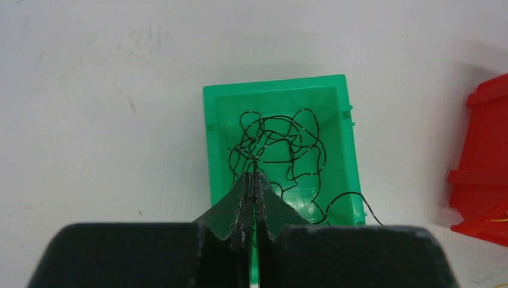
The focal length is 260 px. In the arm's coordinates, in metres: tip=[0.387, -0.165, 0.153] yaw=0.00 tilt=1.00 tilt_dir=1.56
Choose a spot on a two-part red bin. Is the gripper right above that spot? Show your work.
Two-part red bin: at (478, 199)
Where the gripper would land: (255, 179)
Error right in the picture ≈ 0.212 m
Error up in the picture ≈ -0.019 m
Picture right, in the arm's axes = (cos(yaw), sin(yaw)) = (cos(0.00), sin(0.00)) = (1.000, 0.000)
Picture up, in the arm's axes = (-sin(yaw), cos(yaw)) = (0.000, 1.000)
Move = error right * picture right + error up * picture up = 0.212 * (1.000, 0.000) + (-0.019) * (0.000, 1.000) = (0.212, -0.019) m
Target = tip + move = (0.387, -0.165) + (0.212, -0.019) = (0.599, -0.184) m
Length of the move = sqrt(0.212^2 + (-0.019)^2) = 0.213 m
Lined up (within 0.02 m)? 0.213 >= 0.02, so no
